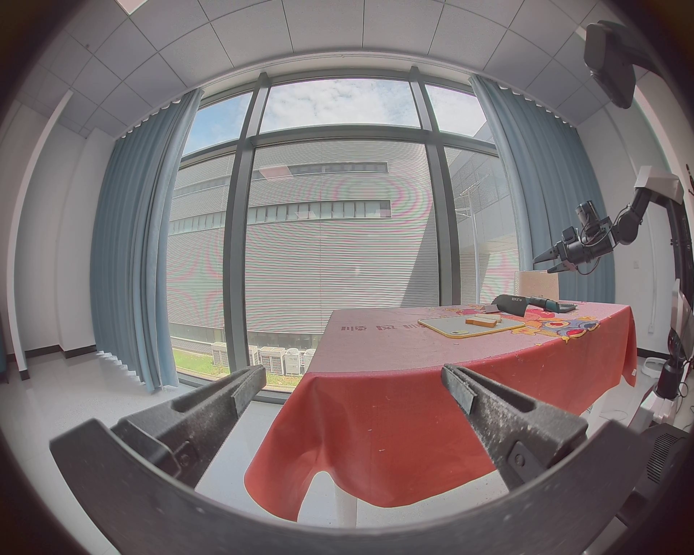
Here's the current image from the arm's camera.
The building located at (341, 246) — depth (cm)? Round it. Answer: 126 centimetres
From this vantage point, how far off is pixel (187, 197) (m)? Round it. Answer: 1.23 metres
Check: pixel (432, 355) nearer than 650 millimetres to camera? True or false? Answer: true
